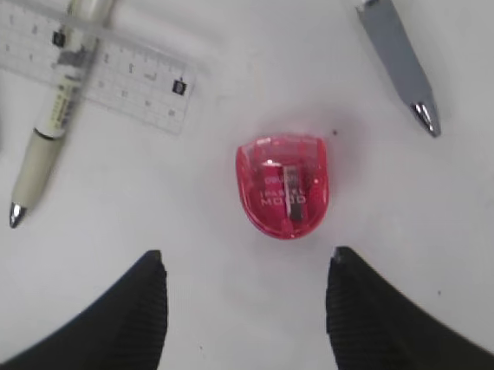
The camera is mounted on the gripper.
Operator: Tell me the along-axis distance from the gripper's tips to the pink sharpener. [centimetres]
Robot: Roughly 5.2 cm.
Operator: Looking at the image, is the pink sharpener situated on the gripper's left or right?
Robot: Right.
